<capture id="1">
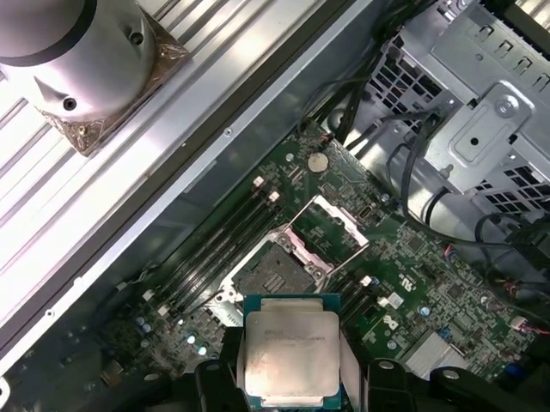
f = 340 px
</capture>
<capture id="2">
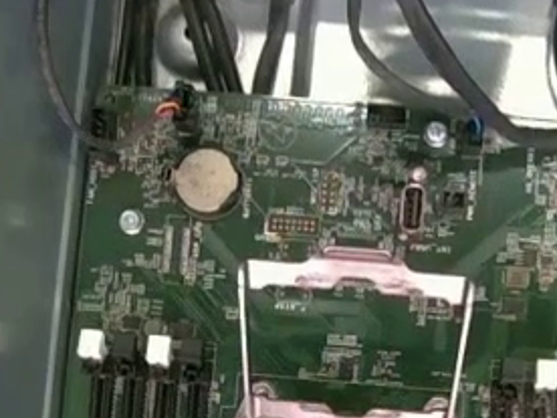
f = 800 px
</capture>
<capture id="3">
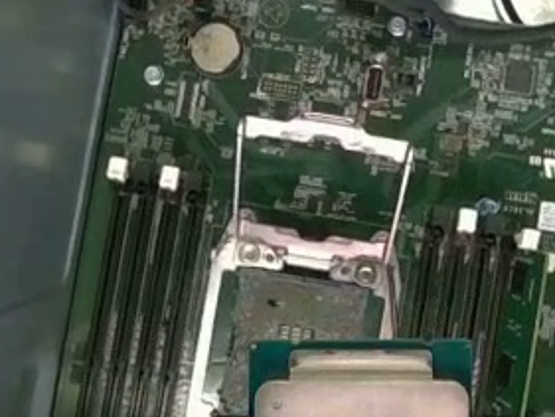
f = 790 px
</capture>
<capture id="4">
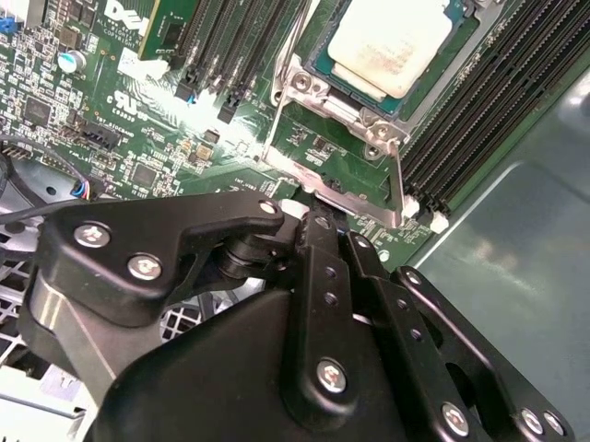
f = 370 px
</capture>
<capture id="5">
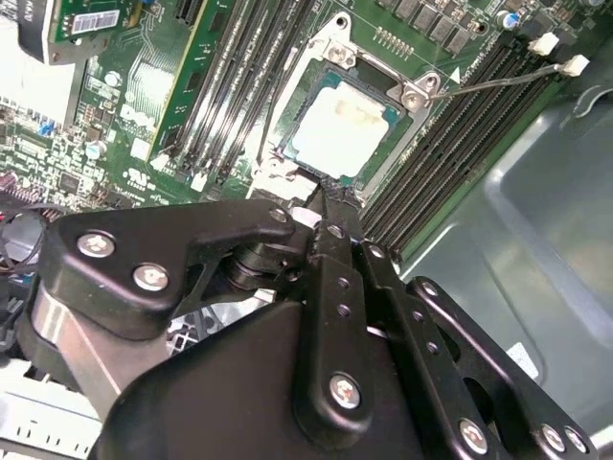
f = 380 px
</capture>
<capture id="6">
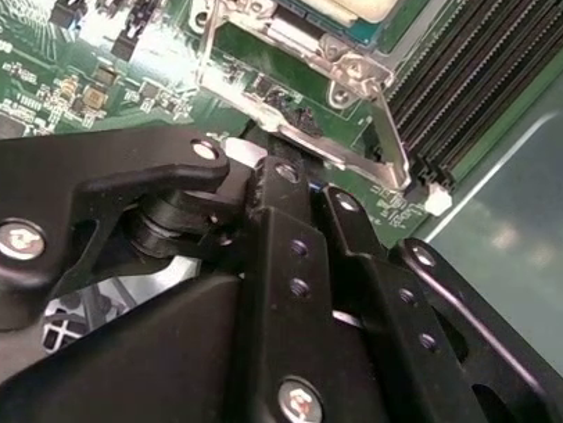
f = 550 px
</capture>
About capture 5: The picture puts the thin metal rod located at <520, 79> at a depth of 19 centimetres.
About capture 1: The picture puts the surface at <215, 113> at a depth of 19 centimetres.
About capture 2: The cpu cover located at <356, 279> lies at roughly 25 centimetres from the camera.
